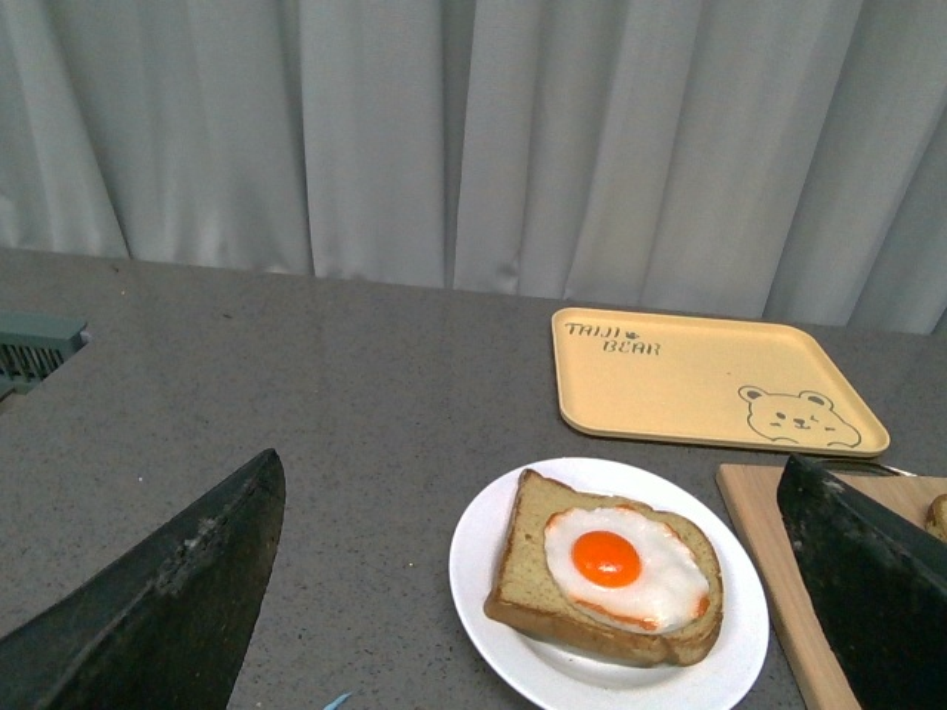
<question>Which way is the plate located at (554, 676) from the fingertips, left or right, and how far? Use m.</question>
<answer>My estimate is 0.036 meters right.</answer>
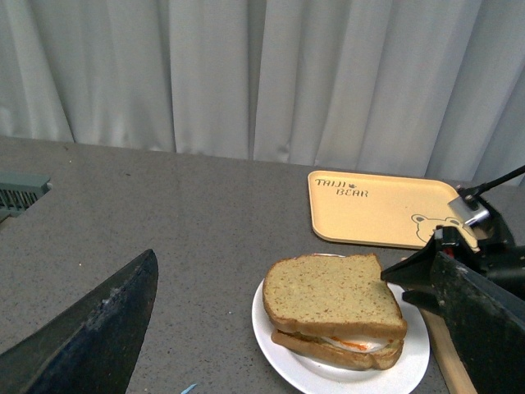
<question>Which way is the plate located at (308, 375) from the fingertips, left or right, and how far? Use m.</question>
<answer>My estimate is 0.037 meters right.</answer>
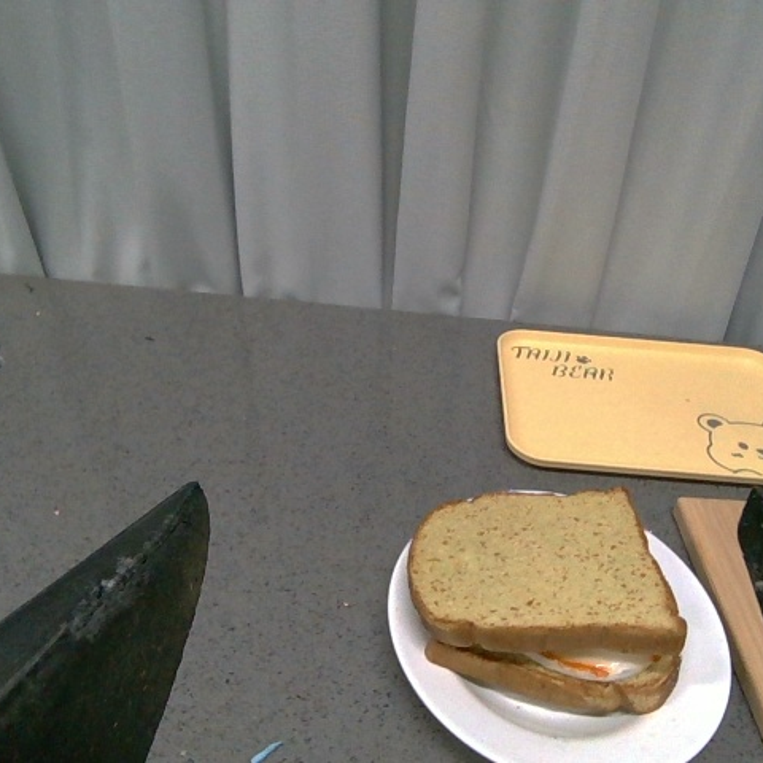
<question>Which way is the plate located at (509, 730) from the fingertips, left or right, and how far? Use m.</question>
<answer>My estimate is 0.042 meters right.</answer>
